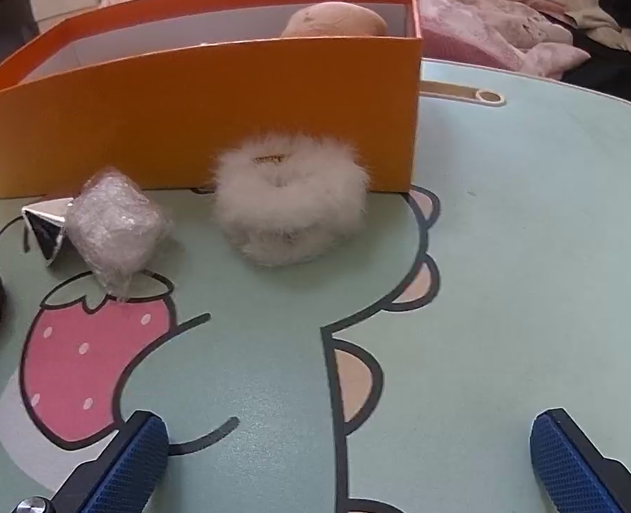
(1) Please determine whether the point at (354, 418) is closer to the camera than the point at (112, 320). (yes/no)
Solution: Yes
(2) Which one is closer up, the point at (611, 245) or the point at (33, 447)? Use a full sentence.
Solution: Of the point at (33, 447) and the point at (611, 245), the one nearer the lens is the point at (33, 447).
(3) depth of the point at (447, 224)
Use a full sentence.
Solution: The range from the camera to the point at (447, 224) is 16.8 cm.
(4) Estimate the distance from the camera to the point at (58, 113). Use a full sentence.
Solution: The range from the camera to the point at (58, 113) is 17.0 cm.
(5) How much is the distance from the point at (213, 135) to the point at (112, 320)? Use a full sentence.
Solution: The point at (213, 135) and the point at (112, 320) are 8.5 cm apart.
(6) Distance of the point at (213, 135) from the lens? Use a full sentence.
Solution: From where the picture was taken, the point at (213, 135) is about 17.6 cm away.
